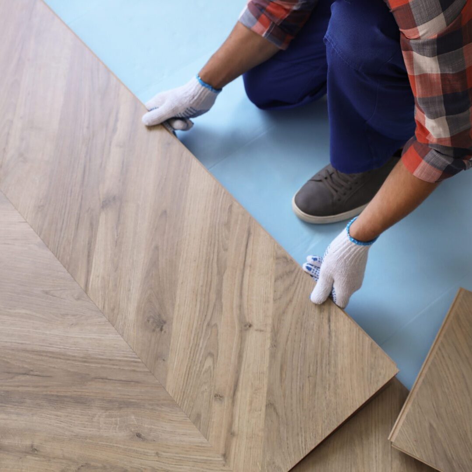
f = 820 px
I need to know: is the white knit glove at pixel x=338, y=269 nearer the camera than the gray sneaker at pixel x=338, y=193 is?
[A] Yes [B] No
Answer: A
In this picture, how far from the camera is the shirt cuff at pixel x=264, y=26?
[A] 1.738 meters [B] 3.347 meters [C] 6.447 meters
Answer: A
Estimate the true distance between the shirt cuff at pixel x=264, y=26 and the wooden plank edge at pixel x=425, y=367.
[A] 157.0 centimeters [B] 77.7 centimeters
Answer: B
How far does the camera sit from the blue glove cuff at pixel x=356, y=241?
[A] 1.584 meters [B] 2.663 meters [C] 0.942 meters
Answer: A
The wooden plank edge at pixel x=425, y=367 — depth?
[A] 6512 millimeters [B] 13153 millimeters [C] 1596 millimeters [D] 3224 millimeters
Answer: C
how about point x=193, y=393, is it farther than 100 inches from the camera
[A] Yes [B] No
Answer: B
